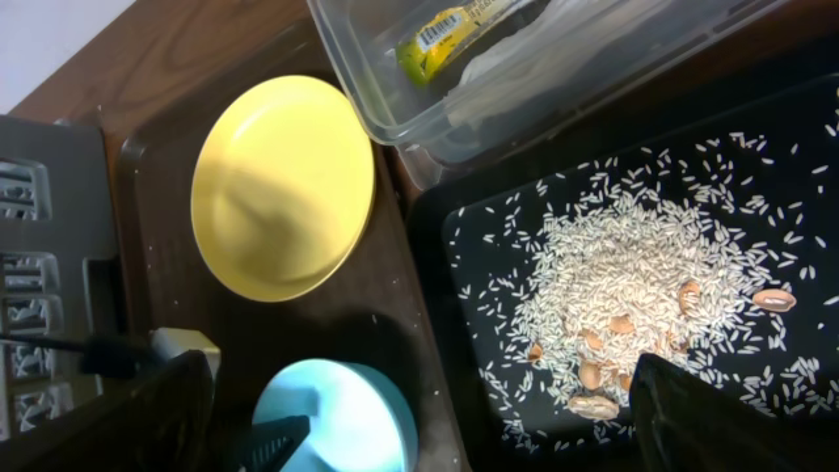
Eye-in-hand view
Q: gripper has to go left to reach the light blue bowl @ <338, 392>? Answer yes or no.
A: yes
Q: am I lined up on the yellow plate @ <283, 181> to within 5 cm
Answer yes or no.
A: no
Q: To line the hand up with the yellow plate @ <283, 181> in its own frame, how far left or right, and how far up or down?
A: 11.2 cm left, 3.6 cm down
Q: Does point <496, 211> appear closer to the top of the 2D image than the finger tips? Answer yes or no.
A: yes
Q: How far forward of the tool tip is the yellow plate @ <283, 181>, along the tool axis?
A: ~26.9 cm
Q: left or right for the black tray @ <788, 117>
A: right
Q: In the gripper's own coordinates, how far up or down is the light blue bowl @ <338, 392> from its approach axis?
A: 14.5 cm down
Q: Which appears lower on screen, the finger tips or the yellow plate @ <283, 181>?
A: the finger tips
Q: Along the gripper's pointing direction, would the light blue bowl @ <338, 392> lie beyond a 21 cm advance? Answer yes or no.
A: no
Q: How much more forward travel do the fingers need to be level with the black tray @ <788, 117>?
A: ~16.2 cm
